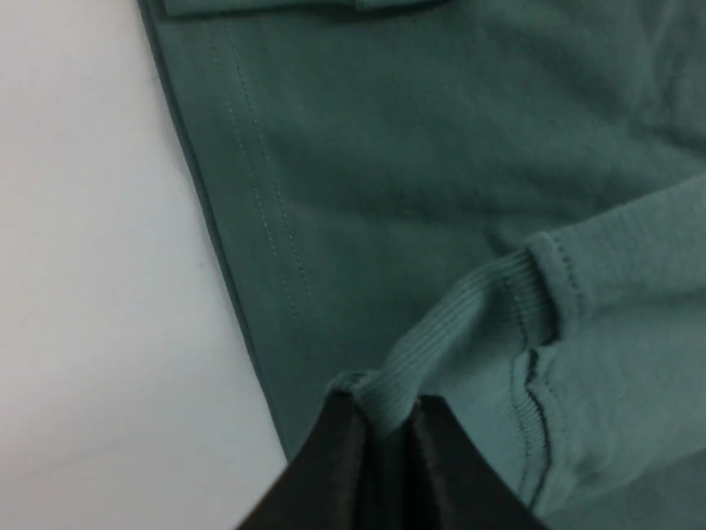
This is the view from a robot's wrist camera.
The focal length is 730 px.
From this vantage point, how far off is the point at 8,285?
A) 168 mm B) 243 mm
B
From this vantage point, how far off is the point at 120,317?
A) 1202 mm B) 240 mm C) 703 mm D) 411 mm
B
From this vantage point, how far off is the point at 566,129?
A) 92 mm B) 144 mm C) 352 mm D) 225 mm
D
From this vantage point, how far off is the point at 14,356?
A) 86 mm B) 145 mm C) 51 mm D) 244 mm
D
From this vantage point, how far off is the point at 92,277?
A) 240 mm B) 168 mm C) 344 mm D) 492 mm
A
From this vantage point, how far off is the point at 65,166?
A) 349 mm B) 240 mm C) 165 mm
B
